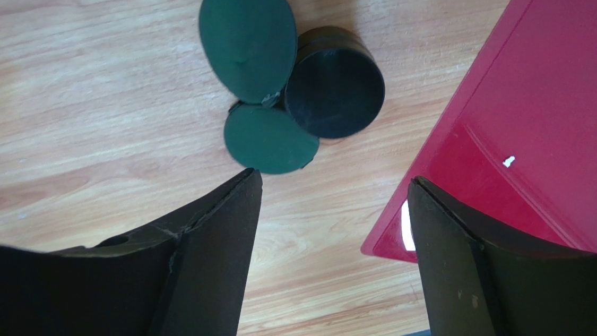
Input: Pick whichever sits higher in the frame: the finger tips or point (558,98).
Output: Point (558,98)
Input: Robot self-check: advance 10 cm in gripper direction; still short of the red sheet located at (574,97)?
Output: No
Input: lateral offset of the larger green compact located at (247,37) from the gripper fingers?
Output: Left: 3.8 cm
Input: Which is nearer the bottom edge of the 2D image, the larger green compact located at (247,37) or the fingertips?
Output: The fingertips
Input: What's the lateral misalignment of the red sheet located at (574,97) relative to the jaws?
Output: Right: 14.6 cm
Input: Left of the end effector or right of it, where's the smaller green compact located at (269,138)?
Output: Left
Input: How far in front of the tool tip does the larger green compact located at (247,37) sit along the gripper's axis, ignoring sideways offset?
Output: 5.0 cm
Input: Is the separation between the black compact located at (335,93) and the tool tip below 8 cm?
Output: Yes
